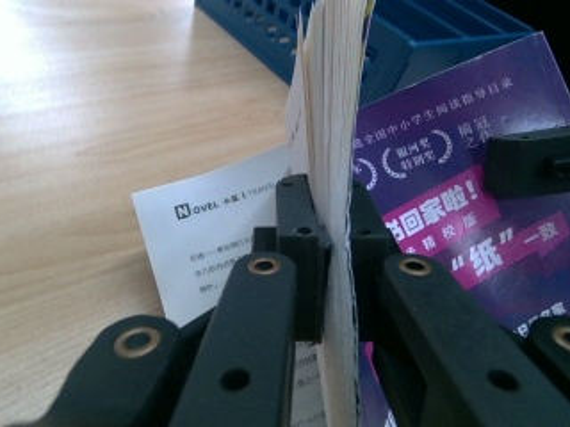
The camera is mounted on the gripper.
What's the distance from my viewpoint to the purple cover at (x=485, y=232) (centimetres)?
15.5 centimeters.
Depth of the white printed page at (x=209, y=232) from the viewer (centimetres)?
16.2 centimeters.
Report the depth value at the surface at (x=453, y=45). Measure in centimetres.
29.3 centimeters.
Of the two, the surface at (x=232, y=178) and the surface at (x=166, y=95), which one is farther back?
The surface at (x=166, y=95).
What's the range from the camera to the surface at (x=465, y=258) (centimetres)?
15.4 centimeters.
